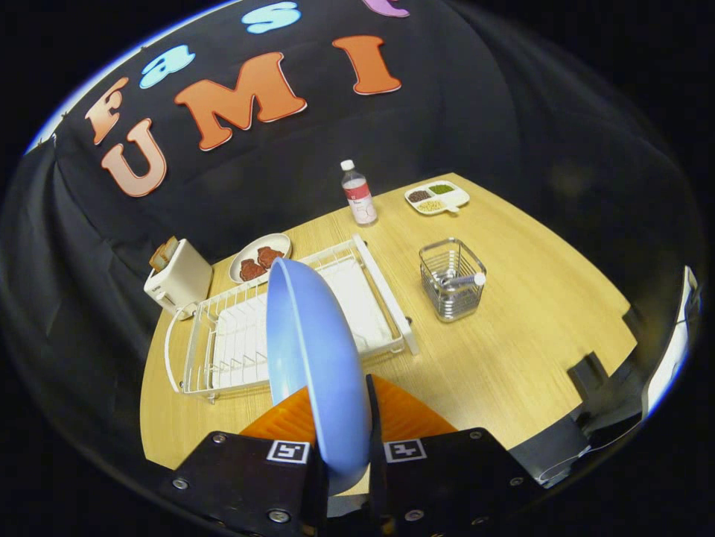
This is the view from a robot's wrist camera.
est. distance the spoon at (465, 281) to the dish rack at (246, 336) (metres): 0.404
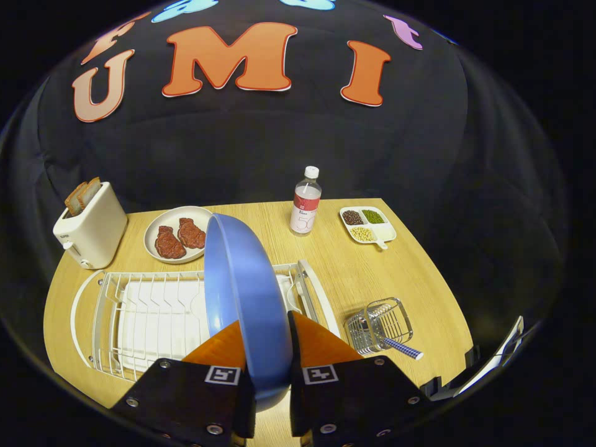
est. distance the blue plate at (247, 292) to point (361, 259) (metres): 0.418
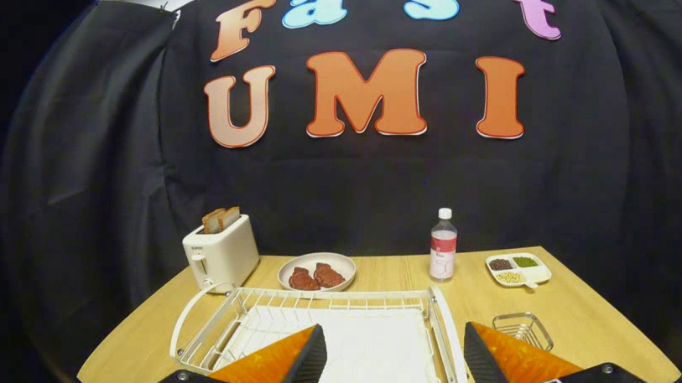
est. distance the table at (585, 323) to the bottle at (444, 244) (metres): 0.363
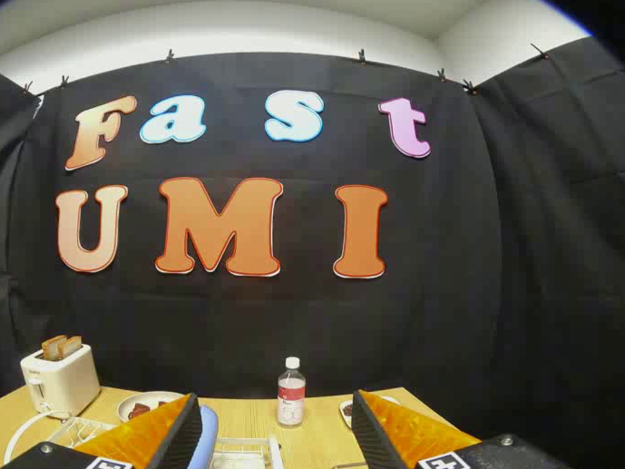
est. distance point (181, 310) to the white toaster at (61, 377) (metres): 0.396
